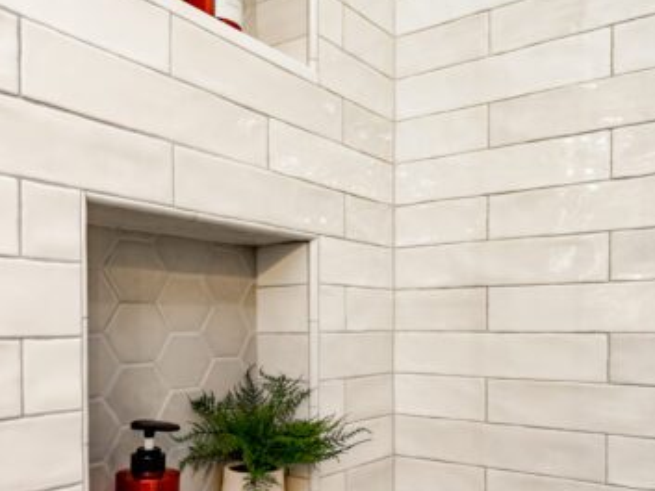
the black pump nozzle at (151, 451) camera distance (cm): 106
which farther the spot at (403, 141) vs the spot at (127, 99): spot at (403, 141)
distance from camera to the white rectangular tile at (136, 97) (cm): 97
depth to the spot at (431, 12) (cm): 141
d(the white rectangular tile at (136, 97), the black pump nozzle at (151, 451)) (cm): 44
distance camera to the spot at (203, 128) (cm): 106
